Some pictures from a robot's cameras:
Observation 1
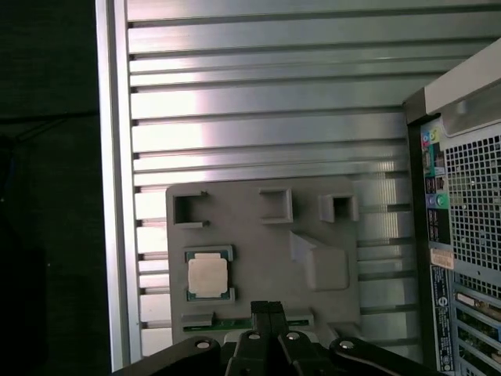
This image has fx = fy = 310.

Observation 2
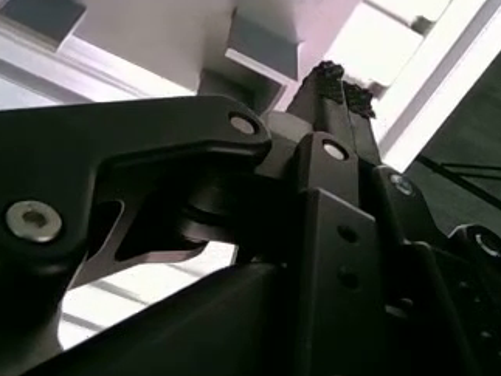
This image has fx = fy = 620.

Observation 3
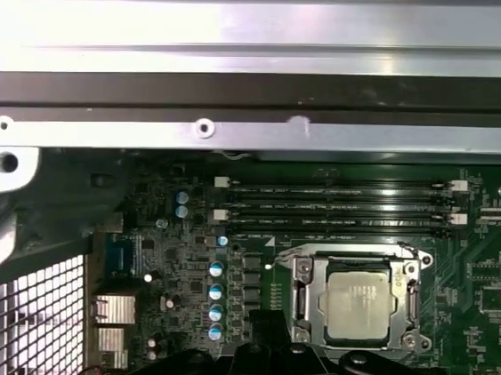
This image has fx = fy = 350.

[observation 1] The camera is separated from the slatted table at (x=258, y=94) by 37.2 cm.
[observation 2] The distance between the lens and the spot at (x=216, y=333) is 7.5 cm.
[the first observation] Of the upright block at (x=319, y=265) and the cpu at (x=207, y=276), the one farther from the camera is the cpu.
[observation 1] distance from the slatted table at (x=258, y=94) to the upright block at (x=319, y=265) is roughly 23.0 cm
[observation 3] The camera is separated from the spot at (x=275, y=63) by 26.1 cm.
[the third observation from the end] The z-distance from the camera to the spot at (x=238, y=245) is 36.0 cm.
